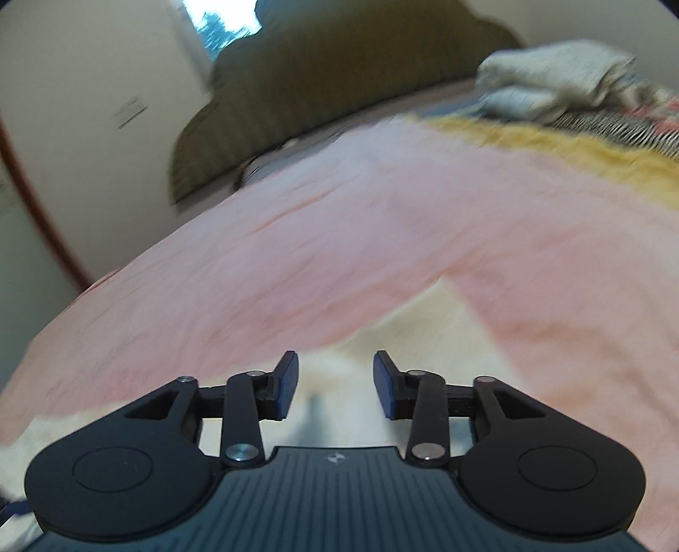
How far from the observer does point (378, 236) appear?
362 mm

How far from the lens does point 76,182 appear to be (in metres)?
1.134

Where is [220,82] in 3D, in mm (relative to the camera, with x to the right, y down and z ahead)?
(-492, -858, 1075)

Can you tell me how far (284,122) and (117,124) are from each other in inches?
31.64

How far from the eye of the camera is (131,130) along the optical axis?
1106 mm

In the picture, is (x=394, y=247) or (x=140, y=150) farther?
(x=140, y=150)

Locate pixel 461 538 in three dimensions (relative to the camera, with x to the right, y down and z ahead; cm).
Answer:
(1.9, 3.8, 3.5)

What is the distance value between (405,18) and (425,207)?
4.322 ft

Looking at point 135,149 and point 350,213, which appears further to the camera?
point 135,149

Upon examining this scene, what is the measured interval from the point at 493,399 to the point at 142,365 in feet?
1.328

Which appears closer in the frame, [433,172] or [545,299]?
[545,299]

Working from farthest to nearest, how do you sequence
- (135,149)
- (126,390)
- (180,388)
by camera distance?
(135,149), (126,390), (180,388)

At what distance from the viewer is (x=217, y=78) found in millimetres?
1063

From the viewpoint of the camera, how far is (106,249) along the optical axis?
136.2cm

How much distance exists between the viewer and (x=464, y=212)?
1.100 feet

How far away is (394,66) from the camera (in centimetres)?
116.3

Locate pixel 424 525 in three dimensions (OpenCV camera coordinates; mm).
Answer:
(14, 38, 39)

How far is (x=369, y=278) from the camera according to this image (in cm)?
31.1

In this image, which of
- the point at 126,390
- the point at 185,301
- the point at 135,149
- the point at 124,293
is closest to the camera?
the point at 126,390

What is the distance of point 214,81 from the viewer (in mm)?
1069

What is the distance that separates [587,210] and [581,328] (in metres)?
0.164

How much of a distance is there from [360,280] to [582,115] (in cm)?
55.9

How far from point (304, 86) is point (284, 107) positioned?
4.94 inches
